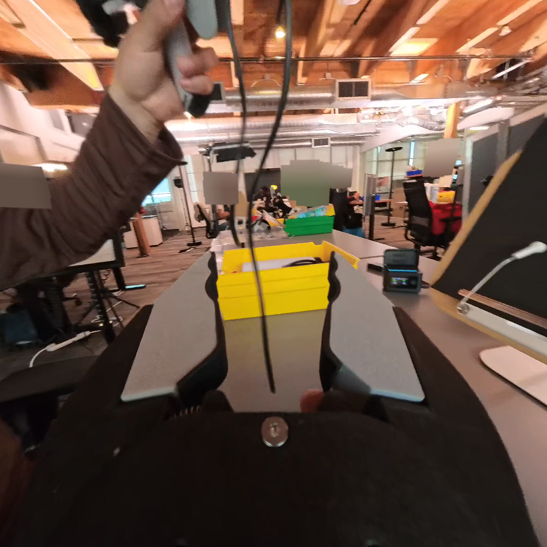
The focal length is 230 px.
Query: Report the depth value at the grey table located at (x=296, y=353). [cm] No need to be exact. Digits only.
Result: 35
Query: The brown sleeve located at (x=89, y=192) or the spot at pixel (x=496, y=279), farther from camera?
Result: brown sleeve located at (x=89, y=192)
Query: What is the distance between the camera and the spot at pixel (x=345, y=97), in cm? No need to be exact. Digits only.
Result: 421
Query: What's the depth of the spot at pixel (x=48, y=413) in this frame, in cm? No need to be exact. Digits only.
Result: 43
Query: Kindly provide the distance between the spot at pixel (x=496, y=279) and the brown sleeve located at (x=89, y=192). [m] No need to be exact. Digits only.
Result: 0.52
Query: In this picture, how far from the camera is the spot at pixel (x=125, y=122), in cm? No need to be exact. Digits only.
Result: 28
